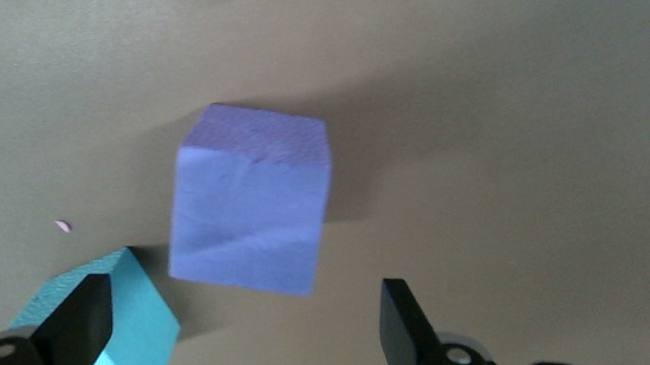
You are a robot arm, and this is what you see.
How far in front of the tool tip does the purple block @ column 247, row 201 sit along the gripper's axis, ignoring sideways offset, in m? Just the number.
0.017

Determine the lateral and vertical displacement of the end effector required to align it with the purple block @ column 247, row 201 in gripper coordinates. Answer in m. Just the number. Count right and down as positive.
[-0.001, -0.032]

